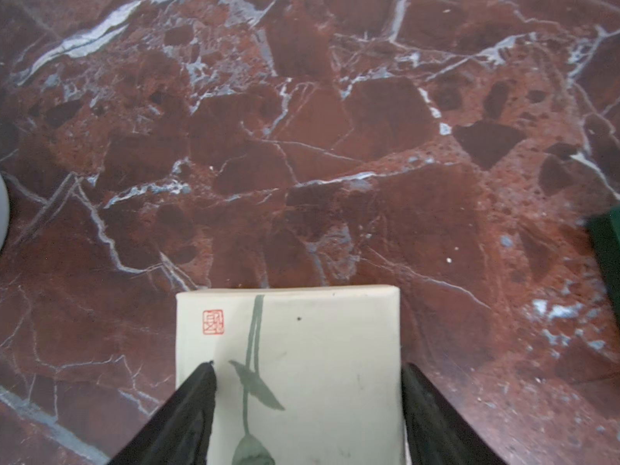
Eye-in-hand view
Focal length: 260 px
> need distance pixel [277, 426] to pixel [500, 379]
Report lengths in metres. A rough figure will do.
roughly 0.10 m
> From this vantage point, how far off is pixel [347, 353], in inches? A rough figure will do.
roughly 4 in
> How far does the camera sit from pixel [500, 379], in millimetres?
roughly 117 mm
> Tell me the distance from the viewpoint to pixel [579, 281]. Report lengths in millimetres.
roughly 117 mm
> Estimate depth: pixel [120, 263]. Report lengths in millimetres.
roughly 152 mm
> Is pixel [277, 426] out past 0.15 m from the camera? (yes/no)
no
